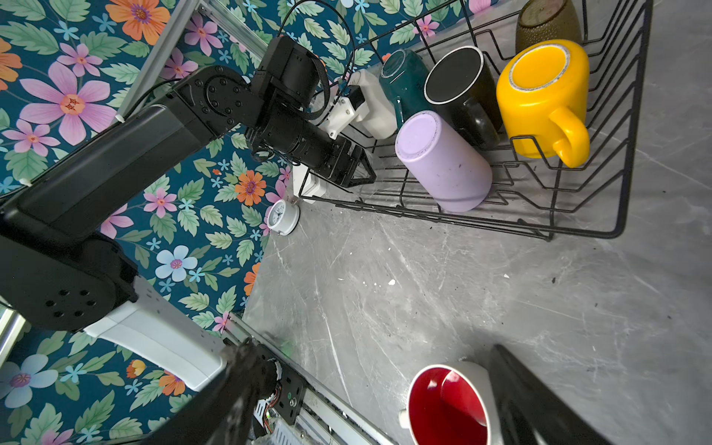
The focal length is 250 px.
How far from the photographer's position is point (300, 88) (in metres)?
0.335

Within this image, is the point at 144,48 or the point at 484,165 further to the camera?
the point at 144,48

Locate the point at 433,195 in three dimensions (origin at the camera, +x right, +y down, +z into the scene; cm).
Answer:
(8.3, -2.4, 33.9)

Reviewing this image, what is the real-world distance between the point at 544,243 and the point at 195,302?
82.6cm

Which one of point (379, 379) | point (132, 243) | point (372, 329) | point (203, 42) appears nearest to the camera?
point (379, 379)

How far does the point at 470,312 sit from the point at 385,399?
0.177 m

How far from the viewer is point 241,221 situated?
0.777 m

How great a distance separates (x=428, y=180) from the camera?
11.84 inches

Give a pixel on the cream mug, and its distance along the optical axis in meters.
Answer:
[372,107], 0.459 meters

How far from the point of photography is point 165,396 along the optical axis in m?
0.646

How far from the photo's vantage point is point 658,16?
1.005ft

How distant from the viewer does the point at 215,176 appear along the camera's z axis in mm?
722

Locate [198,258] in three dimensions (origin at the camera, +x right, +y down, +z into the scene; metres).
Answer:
(-0.487, 0.114, 0.696)

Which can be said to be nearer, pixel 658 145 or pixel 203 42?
pixel 658 145

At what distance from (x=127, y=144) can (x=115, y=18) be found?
58.0 cm

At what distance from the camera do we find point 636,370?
0.746ft

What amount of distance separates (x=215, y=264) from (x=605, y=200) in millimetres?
860

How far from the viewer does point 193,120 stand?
0.270m
